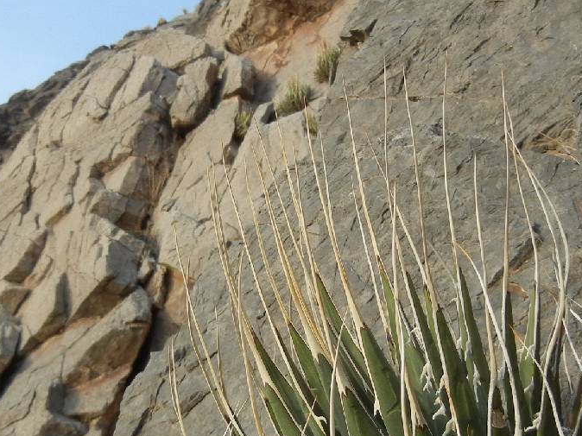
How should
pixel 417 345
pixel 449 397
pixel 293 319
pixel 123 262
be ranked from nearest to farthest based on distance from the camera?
1. pixel 449 397
2. pixel 417 345
3. pixel 293 319
4. pixel 123 262

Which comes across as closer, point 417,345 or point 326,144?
point 417,345

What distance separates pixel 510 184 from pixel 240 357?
1.90 meters

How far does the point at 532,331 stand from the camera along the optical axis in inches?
113

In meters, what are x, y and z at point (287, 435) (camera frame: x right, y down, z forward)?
(-0.01, 0.70, 2.78)

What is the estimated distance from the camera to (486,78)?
605cm

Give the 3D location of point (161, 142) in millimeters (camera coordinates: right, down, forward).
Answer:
(-1369, -796, 9381)

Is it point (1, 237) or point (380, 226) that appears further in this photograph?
point (1, 237)

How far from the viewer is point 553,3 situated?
6.35 metres

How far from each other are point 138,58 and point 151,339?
457cm

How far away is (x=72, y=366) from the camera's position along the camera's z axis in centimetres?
696

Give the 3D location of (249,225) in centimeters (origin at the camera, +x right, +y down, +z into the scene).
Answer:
(-33, 7, 695)

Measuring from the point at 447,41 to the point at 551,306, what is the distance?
324 centimetres

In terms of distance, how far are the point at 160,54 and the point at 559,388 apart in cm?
868

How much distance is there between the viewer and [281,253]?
2682mm

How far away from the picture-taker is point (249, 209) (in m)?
7.40

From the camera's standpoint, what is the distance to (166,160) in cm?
924

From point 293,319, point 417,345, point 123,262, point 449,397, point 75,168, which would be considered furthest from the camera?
point 75,168

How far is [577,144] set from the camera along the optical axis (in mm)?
4441

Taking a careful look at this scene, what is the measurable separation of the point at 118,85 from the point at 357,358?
7.87 metres

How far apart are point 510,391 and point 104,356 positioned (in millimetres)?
4835

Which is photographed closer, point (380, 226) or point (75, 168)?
point (380, 226)

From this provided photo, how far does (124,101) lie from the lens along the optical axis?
9.88 m
